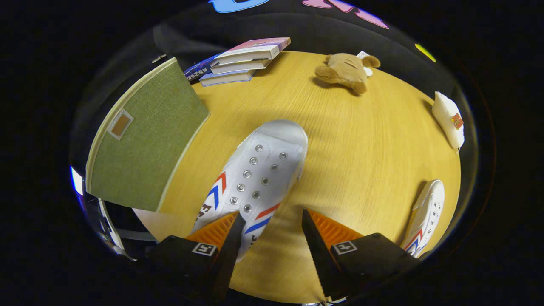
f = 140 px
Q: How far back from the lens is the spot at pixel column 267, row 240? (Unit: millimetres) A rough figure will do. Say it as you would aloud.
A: one hundred fifty-two millimetres
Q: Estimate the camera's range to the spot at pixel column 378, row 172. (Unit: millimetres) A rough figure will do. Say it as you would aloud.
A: one hundred sixty-eight millimetres
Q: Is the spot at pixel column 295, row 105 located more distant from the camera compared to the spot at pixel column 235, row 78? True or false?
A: false
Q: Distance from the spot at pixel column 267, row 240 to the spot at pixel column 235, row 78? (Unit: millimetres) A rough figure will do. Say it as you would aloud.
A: four hundred ten millimetres
